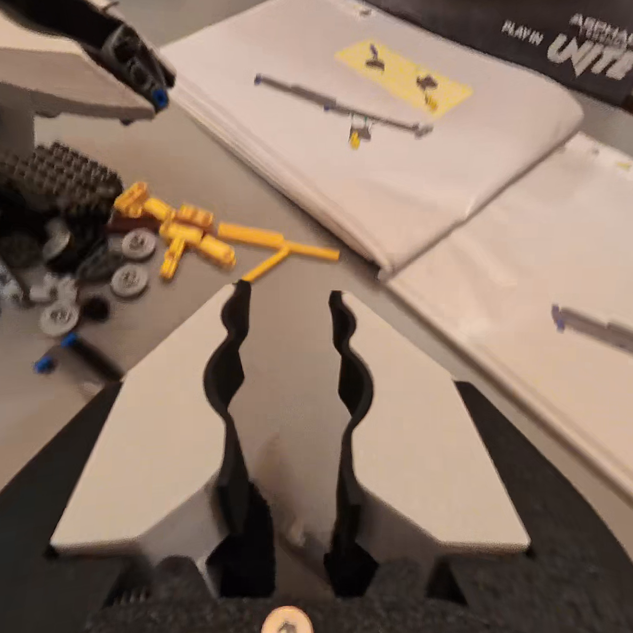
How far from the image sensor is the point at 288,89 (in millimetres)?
319

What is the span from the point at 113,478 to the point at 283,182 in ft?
0.738

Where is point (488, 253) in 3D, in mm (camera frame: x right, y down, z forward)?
(97, -35, 253)

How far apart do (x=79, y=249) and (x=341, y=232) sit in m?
0.146

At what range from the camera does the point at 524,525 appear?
0.065m

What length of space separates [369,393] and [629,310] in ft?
0.707

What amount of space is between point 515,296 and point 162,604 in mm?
232

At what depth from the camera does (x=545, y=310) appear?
236 millimetres

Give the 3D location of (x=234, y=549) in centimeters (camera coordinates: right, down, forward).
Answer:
(-3.4, 9.6, 17.1)

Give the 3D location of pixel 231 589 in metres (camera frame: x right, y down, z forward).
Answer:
(-0.034, 0.109, 0.164)

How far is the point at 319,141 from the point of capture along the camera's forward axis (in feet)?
0.956

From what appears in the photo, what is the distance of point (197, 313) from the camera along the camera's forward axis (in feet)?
0.382

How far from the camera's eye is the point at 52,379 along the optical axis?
20.1 centimetres

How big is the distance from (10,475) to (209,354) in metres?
0.147

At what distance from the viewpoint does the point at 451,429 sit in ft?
0.270

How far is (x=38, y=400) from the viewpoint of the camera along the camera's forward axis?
0.196m

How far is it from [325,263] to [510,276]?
103mm

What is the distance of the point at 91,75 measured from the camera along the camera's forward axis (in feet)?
0.434
